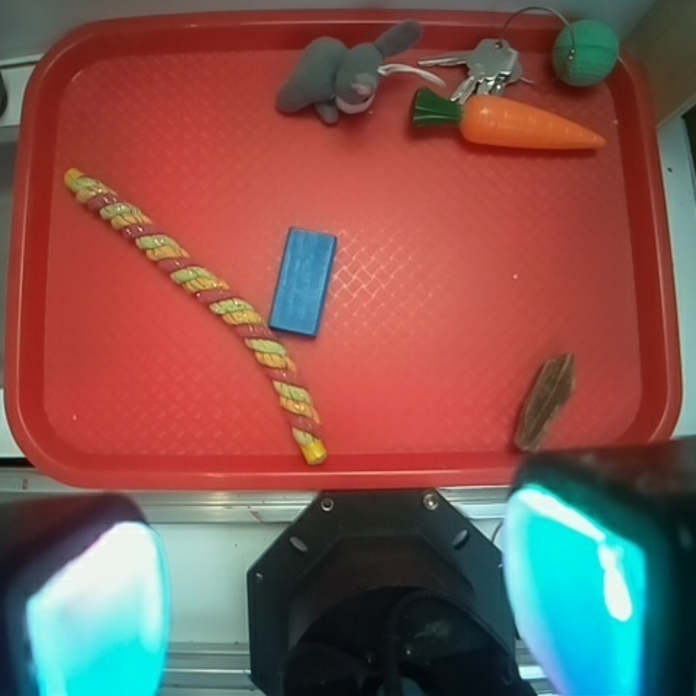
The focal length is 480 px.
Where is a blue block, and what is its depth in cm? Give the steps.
Pixel: (305, 283)
Edge pixels: (292, 332), (314, 230)
Size in pixels = √((314 - 292)² + (332 - 230)²) = 104 px
Physical size ≈ 6.3 cm
Distance from the camera = focal length · physical size / size in pixels = 480 · 6.3 / 104 = 29.1 cm
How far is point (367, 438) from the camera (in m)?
0.293
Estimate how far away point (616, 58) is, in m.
0.288
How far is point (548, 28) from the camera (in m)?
0.299
